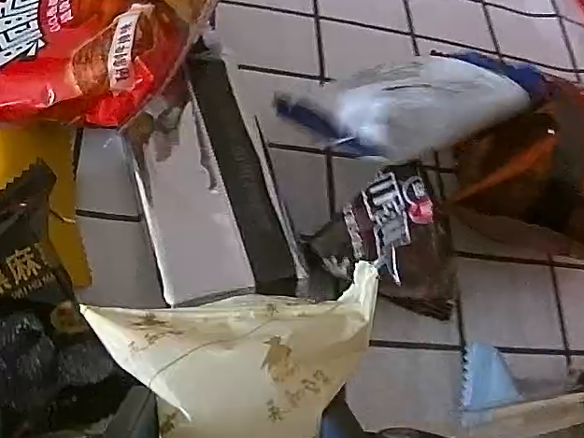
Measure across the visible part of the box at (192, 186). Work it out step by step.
True size ≈ 4.5 cm
Endpoints: (140, 202), (269, 163)
Size in pixels = √((269 - 140)² + (202 - 163)²) = 135 px
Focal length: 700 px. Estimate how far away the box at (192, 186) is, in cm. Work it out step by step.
Depth = focal length × true size / size in pixels = 700 × 4.5 / 135 = 23.3 cm
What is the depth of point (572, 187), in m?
0.214
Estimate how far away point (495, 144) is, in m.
0.225
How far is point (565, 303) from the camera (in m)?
0.257
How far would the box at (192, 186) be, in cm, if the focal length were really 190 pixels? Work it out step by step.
Depth = focal length × true size / size in pixels = 190 × 4.5 / 135 = 6.3 cm
